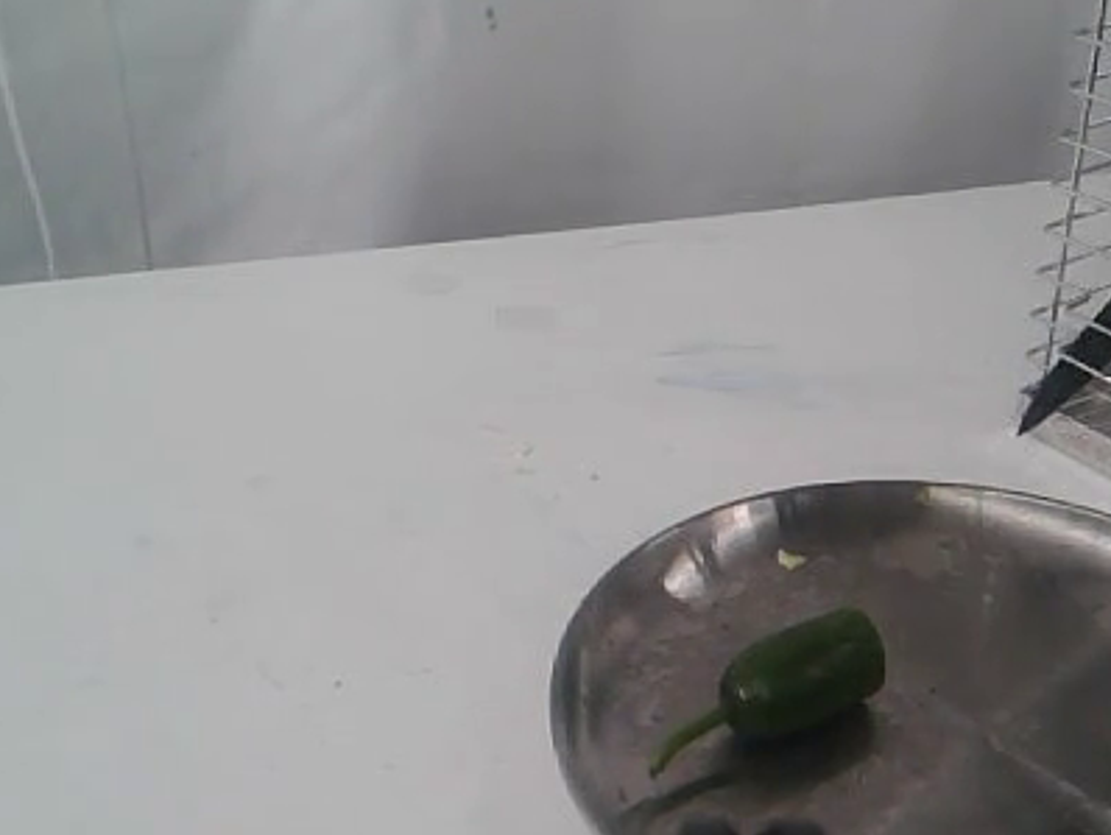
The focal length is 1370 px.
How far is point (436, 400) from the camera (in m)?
0.587
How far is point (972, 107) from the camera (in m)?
0.914
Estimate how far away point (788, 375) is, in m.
0.633
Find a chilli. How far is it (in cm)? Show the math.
Pixel: (805, 674)
Opposite edges: (747, 648), (777, 738)
Size in pixels = √((777 - 747)² + (738 - 648)²) = 95 px
Actual size ≈ 2.7 cm
Depth = focal length × actual size / size in pixels = 1370 × 2.7 / 95 = 38.9 cm
